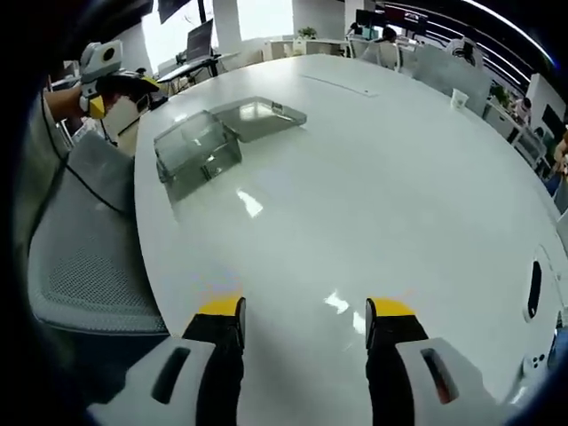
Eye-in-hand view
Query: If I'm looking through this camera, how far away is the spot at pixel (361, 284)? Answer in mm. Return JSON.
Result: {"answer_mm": 155}
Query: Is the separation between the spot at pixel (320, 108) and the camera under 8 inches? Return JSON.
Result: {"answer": false}
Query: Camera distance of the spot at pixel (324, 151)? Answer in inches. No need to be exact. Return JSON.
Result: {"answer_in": 10}
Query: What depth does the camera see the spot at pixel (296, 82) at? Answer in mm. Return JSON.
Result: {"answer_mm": 462}
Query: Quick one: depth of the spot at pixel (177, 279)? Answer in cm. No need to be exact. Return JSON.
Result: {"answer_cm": 16}
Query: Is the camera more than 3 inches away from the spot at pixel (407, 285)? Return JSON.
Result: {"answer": true}
